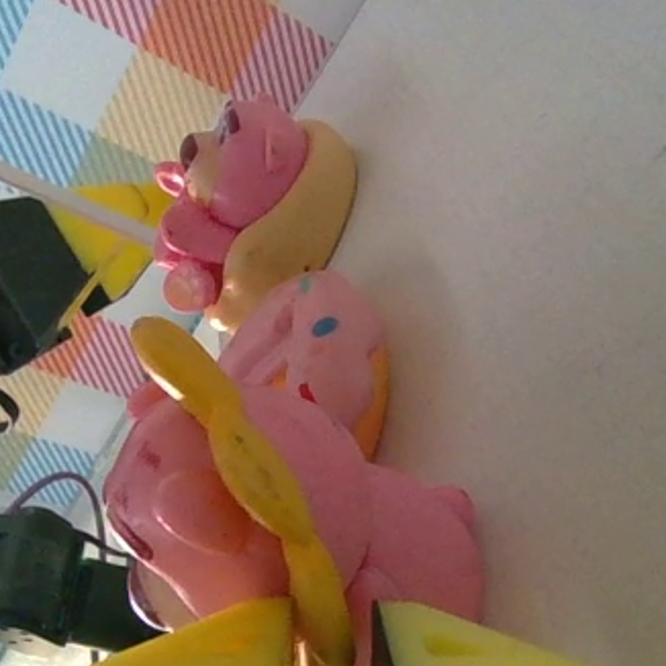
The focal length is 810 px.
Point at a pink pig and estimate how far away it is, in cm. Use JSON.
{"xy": [231, 174], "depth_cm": 19.4}
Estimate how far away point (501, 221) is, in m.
0.147
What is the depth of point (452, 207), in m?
0.163
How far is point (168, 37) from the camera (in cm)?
68.3
